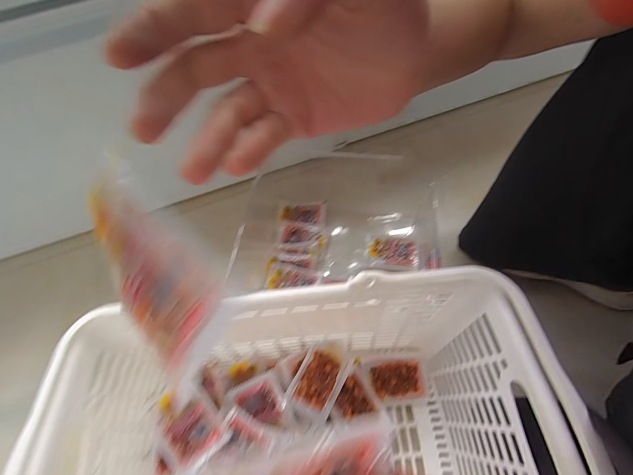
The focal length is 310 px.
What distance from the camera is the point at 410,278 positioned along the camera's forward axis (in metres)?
0.298

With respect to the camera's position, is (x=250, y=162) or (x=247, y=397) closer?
(x=250, y=162)

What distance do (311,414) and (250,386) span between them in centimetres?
9.0

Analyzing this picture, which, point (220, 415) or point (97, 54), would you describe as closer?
point (220, 415)

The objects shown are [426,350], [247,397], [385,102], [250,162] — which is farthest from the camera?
[426,350]

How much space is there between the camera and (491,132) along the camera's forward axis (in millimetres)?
650

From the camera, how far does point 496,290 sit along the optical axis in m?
0.290

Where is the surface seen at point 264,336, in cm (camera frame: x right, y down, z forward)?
(-7.2, 13.5, 42.5)

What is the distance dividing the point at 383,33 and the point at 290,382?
1.310 ft

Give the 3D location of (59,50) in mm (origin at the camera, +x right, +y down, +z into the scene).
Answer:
(-336, -245, 403)

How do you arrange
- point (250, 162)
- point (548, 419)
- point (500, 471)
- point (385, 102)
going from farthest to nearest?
point (500, 471), point (548, 419), point (385, 102), point (250, 162)

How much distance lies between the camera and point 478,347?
331 millimetres

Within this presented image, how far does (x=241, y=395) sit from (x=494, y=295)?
320mm

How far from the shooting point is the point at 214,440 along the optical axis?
360 mm

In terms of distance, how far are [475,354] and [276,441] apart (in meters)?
0.256

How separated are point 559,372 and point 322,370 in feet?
0.836

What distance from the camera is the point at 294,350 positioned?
428 mm

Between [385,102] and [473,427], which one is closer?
[385,102]

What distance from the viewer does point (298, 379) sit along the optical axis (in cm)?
40.9

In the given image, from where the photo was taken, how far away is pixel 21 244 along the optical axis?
77.8 cm

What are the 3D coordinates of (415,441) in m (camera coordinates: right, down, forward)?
(0.134, 0.277, 0.422)

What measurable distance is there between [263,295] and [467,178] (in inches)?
19.91

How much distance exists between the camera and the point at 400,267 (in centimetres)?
53.7
